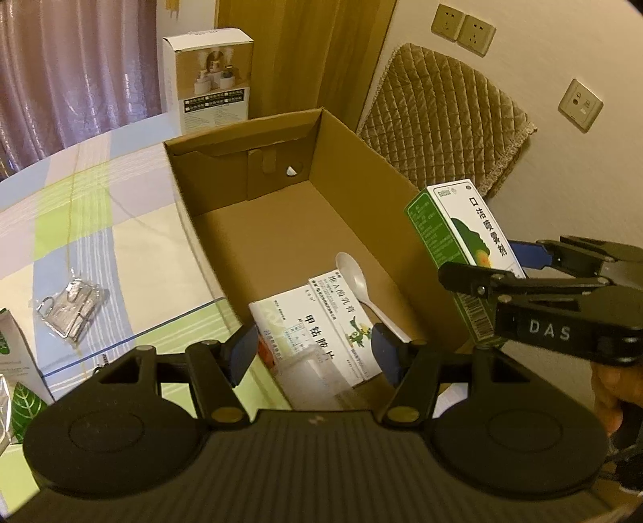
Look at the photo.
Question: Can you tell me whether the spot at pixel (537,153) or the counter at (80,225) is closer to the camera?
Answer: counter at (80,225)

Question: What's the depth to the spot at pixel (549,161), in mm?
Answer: 502

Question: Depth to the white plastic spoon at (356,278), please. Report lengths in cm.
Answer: 34.9

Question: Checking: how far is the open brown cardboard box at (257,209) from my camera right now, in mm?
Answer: 415

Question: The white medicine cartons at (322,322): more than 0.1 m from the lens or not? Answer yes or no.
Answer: yes

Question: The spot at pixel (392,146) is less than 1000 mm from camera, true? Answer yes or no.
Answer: yes

